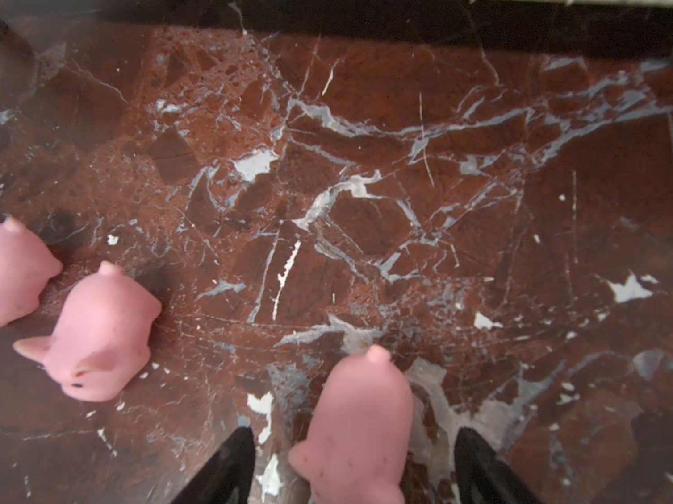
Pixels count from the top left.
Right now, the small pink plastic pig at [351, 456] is 1 cm from the gripper tips.
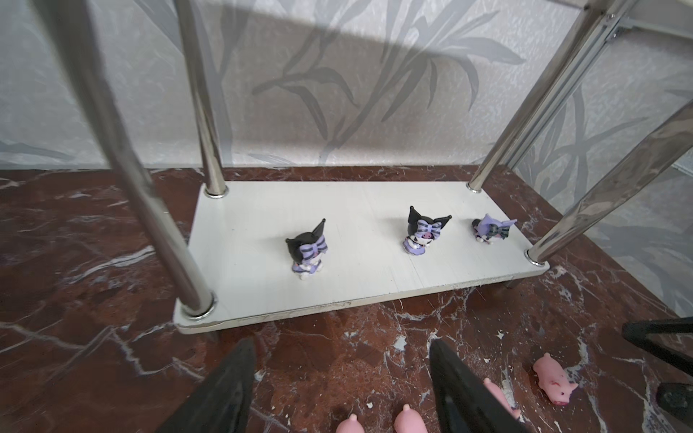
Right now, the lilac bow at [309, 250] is 16 cm from the gripper tips.
